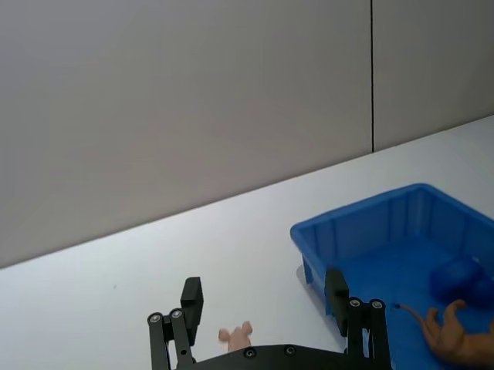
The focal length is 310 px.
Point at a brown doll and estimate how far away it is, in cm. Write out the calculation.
Pixel: (237, 341)
Opposite edges: (221, 342), (251, 332)
Size in pixels = sqrt((251 - 221)^2 + (342 - 332)^2) = 32 px
Physical size ≈ 2.7 cm
Depth = focal length * physical size / size in pixels = 310 * 2.7 / 32 = 26.2 cm
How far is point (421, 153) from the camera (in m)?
0.564
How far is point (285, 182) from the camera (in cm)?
55.8
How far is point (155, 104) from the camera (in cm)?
46.1
